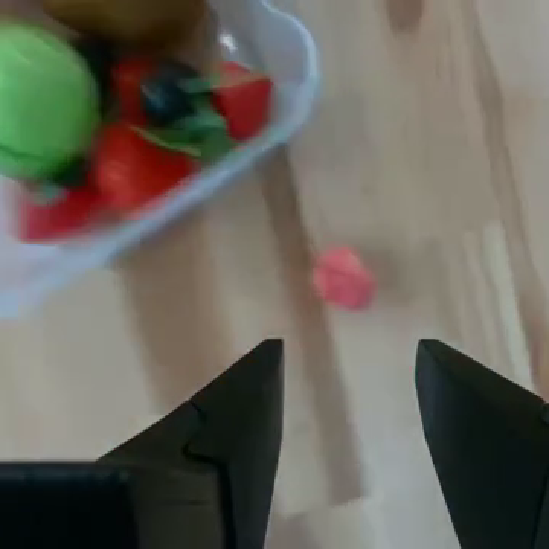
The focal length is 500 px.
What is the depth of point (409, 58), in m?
0.218
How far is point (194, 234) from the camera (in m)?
0.222
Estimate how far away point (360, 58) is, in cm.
21.7
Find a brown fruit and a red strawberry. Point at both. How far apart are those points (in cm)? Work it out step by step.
Brown fruit: at (133, 22), depth ≈ 17.4 cm
Red strawberry: at (139, 170), depth ≈ 18.7 cm
Offset in the image plane ≈ 5.0 cm
Depth offset = 18.7 − 17.4 = 1.3 cm
Straight-line distance = √(offset in the image plane² + depth offset²) = √(5.0² + 1.3²) = 5.2 cm
